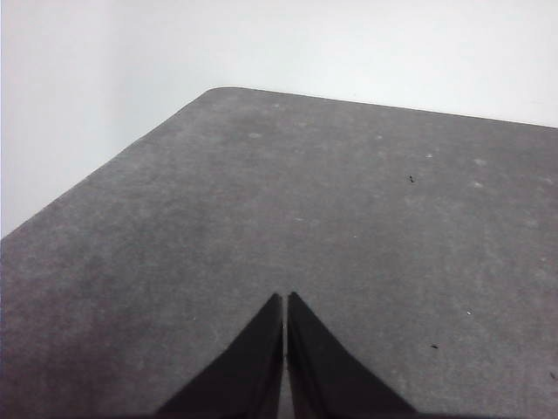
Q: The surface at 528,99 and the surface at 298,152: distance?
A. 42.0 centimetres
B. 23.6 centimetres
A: A.
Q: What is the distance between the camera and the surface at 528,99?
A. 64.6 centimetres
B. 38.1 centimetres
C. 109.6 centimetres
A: A.
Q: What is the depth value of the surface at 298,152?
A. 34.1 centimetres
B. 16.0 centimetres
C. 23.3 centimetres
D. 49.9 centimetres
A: D.
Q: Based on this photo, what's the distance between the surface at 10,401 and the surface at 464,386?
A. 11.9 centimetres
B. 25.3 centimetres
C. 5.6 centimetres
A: B.
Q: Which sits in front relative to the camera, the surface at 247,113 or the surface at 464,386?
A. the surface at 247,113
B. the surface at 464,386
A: B.
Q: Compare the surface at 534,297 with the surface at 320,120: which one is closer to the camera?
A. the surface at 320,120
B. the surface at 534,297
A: B.
